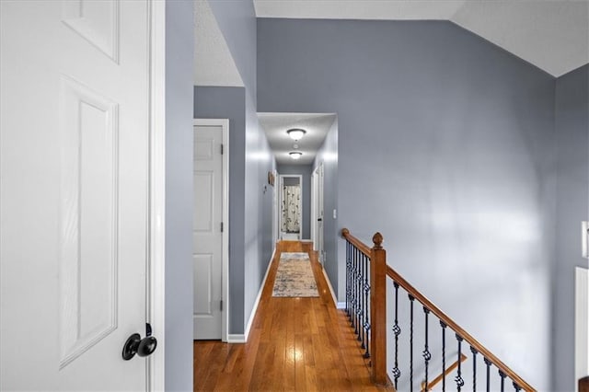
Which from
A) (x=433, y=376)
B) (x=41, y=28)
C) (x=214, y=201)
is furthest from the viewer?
(x=433, y=376)

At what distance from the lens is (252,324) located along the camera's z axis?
3094mm

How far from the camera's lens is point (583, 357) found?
3.44 m

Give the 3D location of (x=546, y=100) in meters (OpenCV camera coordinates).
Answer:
(3.16, -1.19, 3.80)

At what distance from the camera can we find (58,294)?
599 millimetres

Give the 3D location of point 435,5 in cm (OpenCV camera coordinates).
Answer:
(164, -220, 351)

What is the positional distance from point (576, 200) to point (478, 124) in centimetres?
141

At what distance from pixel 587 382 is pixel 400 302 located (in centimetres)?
218

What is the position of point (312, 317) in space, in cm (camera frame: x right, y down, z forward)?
(20, 132, 330)

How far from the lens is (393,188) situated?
3727 millimetres

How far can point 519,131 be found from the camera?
379 cm

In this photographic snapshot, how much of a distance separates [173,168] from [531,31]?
4229 millimetres

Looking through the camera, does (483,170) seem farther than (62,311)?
Yes

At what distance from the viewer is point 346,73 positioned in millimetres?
3760

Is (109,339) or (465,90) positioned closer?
(109,339)

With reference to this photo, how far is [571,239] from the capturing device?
11.8ft

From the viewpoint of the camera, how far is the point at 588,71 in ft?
11.3

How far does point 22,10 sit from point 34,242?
15.9 inches

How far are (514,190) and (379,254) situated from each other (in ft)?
8.95

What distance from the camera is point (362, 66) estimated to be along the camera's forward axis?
377 centimetres

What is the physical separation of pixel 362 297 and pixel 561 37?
356 centimetres

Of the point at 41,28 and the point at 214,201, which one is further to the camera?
the point at 214,201

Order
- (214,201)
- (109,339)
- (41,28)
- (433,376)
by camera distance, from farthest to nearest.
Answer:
(433,376) > (214,201) > (109,339) > (41,28)
